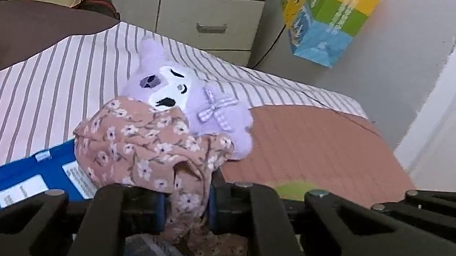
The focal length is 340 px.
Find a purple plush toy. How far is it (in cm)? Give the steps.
Position in the image: (162, 84)
Edge pixels: (138, 67), (248, 131)
Size in the image = sqrt((248 - 138)**2 + (131 - 67)**2) = 127 px
Actual size ~ 9.3 cm
Distance from the camera = focal length * actual size / size in the image = 340 * 9.3 / 127 = 24.9 cm
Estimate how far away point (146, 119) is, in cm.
12.6
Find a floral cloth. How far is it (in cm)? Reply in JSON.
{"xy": [139, 144], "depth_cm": 11.4}
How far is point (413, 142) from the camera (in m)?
0.556
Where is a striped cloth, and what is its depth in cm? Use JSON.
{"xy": [32, 106], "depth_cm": 24.7}
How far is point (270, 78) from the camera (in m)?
0.407
